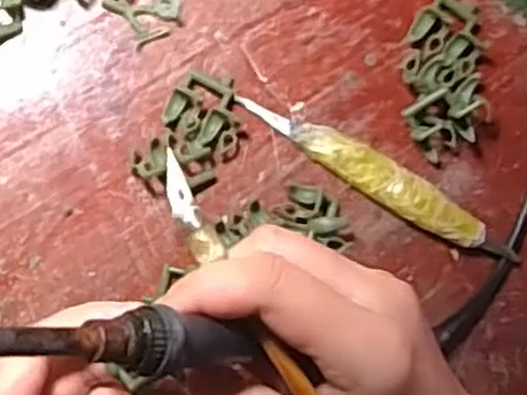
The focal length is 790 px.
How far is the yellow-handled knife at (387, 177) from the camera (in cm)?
36.1
